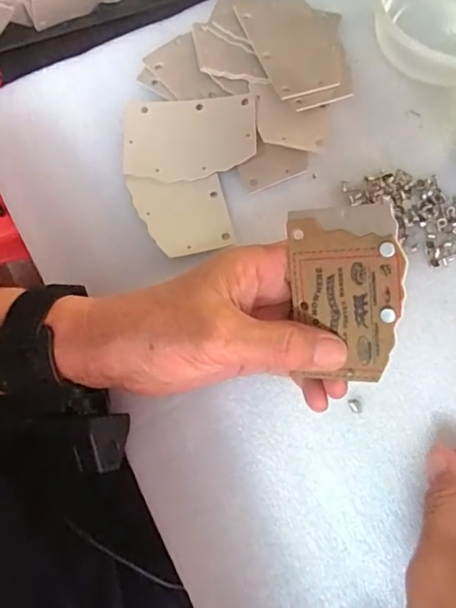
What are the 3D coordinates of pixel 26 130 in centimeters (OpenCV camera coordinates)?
(-13.3, -11.5, 33.1)

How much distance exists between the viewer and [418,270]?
0.303 m

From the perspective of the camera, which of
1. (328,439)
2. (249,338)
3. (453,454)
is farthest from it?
(328,439)

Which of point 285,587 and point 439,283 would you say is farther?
point 439,283

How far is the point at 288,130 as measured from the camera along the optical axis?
31.0 cm

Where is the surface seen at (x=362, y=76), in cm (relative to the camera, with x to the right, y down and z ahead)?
(9.0, -15.3, 32.4)

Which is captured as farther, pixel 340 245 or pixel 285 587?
pixel 285 587

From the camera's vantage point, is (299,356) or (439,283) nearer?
(299,356)

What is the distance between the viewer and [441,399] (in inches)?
11.30

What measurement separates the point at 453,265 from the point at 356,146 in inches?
3.87

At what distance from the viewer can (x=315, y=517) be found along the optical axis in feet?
0.903

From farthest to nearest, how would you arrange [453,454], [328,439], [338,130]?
[338,130], [328,439], [453,454]

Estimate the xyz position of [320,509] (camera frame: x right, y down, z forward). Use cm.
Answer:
(5.0, 11.0, 27.6)

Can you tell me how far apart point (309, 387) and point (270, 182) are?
0.442 ft

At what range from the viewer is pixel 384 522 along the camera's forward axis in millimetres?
274

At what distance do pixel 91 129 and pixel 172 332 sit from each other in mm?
172

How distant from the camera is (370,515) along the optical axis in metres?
0.275

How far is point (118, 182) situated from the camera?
0.317 m

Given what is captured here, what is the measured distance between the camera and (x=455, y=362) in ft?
0.958

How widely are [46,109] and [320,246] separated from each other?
21.5cm

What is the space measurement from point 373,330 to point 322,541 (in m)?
0.120

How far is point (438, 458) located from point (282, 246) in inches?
5.31

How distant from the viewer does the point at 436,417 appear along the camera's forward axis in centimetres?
28.5
